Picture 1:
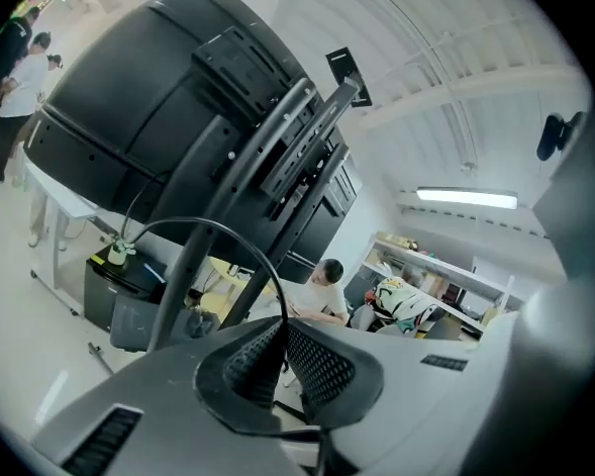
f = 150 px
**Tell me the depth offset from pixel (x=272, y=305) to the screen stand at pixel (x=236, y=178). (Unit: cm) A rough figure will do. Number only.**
-104

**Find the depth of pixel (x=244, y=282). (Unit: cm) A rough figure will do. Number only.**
105

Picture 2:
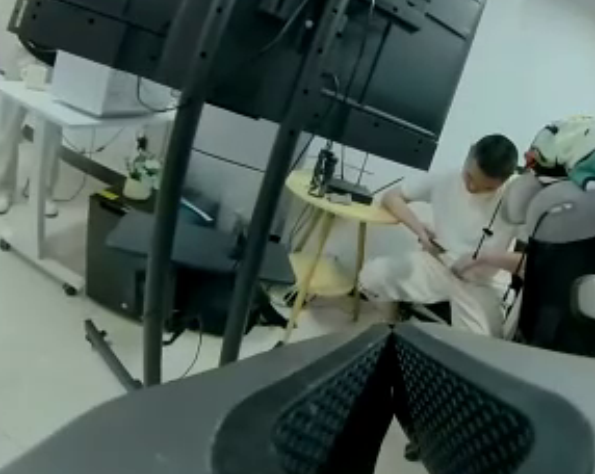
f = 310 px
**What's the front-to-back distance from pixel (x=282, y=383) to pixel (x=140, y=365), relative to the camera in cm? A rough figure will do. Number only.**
114

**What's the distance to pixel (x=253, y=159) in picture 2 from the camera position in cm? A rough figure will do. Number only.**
153

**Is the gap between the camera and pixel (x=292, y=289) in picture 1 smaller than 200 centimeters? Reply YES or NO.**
YES

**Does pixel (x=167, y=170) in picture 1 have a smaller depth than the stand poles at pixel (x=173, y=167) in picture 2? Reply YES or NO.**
YES

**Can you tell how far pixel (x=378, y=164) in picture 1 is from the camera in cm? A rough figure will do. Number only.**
231

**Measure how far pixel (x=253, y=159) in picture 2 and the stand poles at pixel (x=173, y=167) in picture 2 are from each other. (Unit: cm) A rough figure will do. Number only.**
90

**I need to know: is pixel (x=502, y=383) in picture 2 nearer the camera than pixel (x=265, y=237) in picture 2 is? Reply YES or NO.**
YES

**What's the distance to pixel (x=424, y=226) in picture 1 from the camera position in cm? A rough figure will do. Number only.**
265

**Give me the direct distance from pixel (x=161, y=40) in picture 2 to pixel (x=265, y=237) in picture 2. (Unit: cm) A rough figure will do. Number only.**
51

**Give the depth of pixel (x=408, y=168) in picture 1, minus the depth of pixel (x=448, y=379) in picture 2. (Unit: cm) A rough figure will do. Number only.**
202

